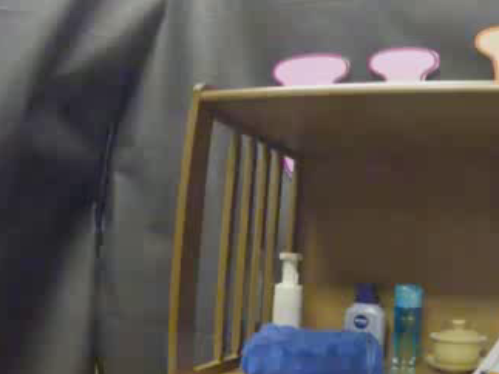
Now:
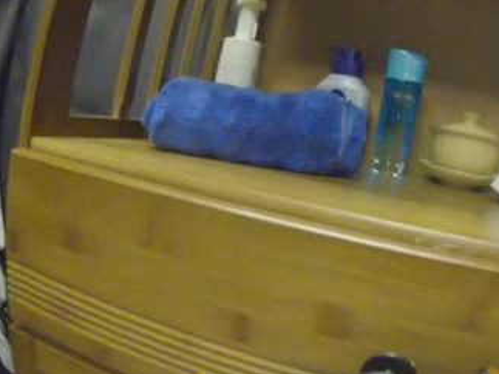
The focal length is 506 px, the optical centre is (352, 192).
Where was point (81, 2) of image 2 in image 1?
[192, 290]
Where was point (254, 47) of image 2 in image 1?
[297, 290]
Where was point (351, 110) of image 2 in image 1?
[373, 345]
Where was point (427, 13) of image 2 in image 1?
[418, 237]
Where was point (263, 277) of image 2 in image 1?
out of view
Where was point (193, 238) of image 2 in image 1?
out of view
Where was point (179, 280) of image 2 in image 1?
out of view
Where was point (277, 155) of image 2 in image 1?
out of view
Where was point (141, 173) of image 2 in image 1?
out of view
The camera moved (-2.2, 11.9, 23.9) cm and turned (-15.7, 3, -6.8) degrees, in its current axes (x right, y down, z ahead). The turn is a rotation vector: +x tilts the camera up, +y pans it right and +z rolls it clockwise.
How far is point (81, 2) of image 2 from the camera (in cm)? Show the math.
Same point in image 1: (192, 290)
Lens distortion: too large to triangulate
Estimated depth ~ 30.1 cm
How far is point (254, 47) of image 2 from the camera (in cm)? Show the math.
Same point in image 1: (297, 290)
Lens distortion: too large to triangulate
Estimated depth ~ 52.2 cm
